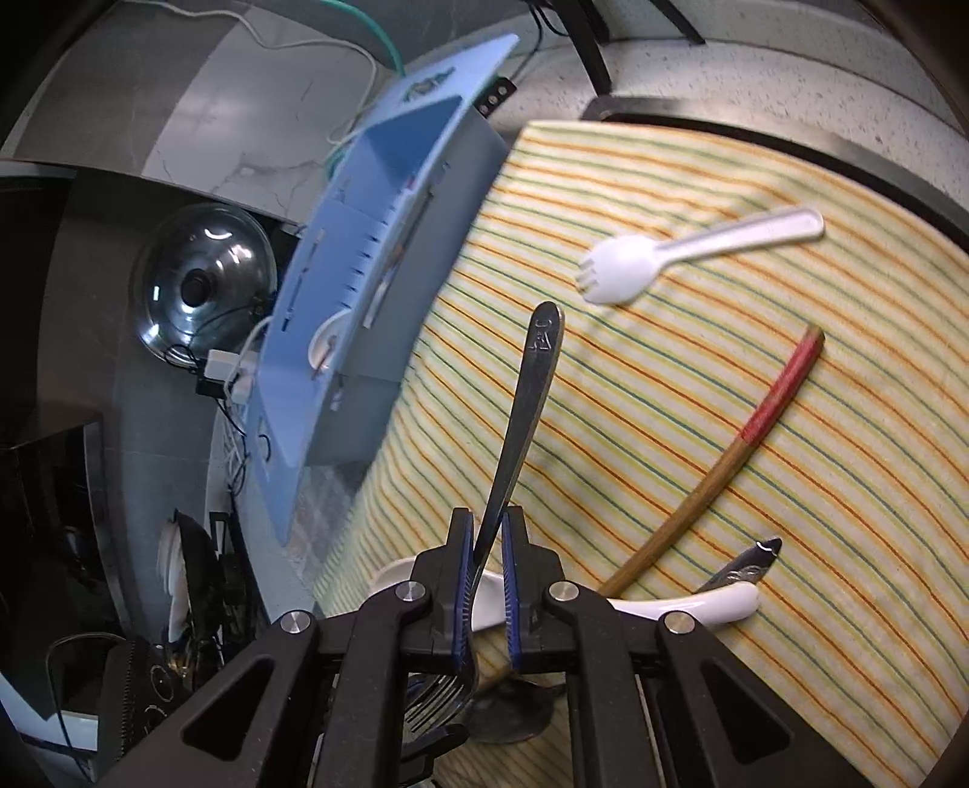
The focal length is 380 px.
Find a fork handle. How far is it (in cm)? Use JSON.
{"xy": [528, 424], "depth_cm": 11.7}
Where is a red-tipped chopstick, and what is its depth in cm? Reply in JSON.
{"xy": [727, 455], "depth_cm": 10.3}
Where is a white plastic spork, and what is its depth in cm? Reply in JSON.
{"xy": [665, 255], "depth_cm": 12.4}
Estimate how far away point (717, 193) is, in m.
0.109
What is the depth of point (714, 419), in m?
0.110
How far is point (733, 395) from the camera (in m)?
0.106
